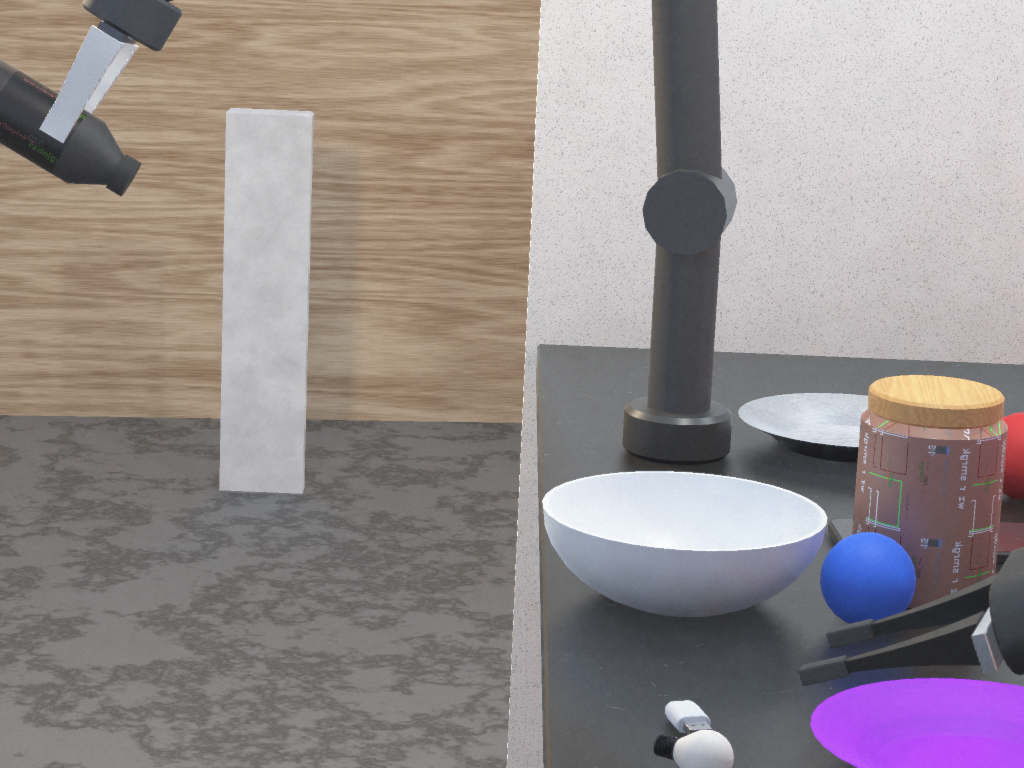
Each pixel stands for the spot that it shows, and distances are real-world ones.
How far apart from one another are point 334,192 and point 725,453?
2760 mm

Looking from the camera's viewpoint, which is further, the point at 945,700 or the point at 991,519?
the point at 991,519

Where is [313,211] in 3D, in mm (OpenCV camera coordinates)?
(-348, -302, 4648)

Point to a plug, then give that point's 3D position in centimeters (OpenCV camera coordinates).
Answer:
(687, 717), at (9.2, 17.6, 139.7)

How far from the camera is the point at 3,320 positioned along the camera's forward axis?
4634 millimetres

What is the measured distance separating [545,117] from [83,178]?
449 millimetres

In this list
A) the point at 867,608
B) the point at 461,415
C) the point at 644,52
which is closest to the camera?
the point at 867,608

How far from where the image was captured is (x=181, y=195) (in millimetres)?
4617

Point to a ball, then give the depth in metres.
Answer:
[867, 578], 1.557 metres

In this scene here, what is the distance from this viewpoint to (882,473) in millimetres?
1603

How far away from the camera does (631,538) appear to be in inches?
66.21

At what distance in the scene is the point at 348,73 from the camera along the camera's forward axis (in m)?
4.599

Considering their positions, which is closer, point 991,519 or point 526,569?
point 991,519

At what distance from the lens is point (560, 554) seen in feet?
5.228

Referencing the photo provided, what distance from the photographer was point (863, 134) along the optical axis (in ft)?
7.457

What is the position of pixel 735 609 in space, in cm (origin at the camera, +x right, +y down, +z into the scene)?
(13.3, 13.4, 158.1)

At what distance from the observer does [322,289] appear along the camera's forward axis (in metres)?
4.683

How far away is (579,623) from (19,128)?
0.669m

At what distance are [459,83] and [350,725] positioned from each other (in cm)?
166.1
